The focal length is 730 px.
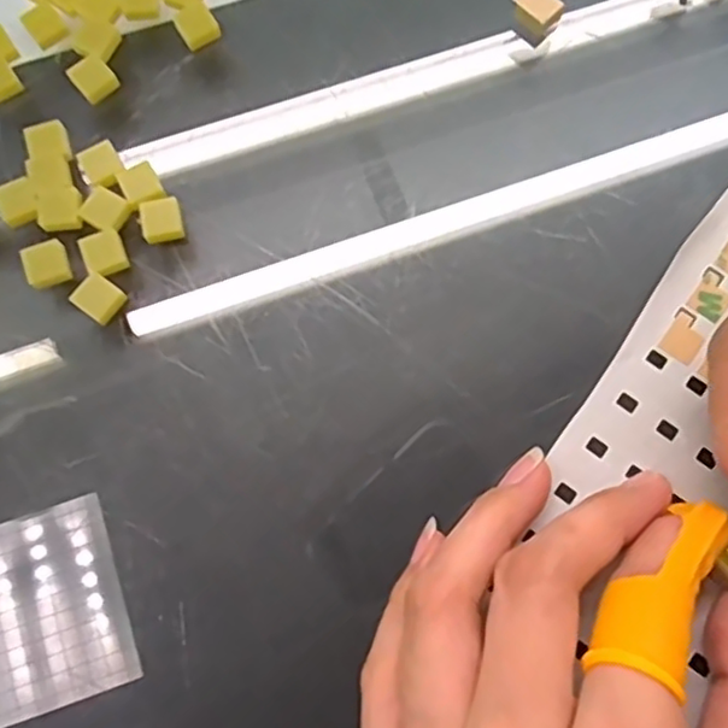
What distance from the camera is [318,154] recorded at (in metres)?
1.009

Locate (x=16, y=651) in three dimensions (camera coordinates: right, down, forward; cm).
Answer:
(-105.2, 86.9, 220.8)

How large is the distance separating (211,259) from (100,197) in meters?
0.837

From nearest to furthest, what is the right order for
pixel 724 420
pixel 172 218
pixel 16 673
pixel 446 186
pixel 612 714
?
1. pixel 612 714
2. pixel 724 420
3. pixel 172 218
4. pixel 446 186
5. pixel 16 673

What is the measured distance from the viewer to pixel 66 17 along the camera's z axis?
21.7cm

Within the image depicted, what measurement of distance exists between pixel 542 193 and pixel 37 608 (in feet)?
6.831

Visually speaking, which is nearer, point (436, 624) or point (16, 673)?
point (436, 624)

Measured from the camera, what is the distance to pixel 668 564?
15.5cm

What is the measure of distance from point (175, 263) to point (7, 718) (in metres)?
1.873

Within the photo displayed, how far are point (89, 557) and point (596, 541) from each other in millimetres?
2464

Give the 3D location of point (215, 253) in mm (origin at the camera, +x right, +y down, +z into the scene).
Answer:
(-208, -154, 1019)

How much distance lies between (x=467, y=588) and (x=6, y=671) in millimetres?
2498

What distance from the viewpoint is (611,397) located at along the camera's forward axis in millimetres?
191

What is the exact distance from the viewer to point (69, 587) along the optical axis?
2.319m

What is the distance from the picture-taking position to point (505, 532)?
0.165m

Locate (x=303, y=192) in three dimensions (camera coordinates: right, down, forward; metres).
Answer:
(-0.086, -0.241, 1.026)

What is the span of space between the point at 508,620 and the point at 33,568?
2480mm

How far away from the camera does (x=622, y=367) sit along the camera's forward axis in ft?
0.631

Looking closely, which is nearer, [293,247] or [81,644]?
[293,247]

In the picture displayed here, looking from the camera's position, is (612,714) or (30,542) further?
(30,542)

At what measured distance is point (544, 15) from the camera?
21.3 cm

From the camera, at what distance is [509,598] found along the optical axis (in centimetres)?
15.0

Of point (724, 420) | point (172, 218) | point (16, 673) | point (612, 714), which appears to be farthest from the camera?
point (16, 673)
